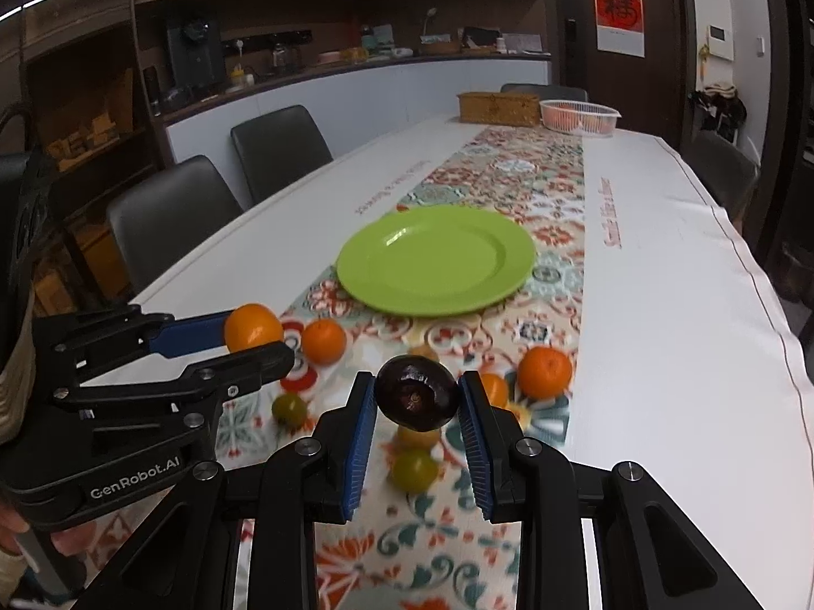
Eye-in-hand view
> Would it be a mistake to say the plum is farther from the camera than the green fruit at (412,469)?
Yes.
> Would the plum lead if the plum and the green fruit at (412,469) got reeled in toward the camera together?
Yes.
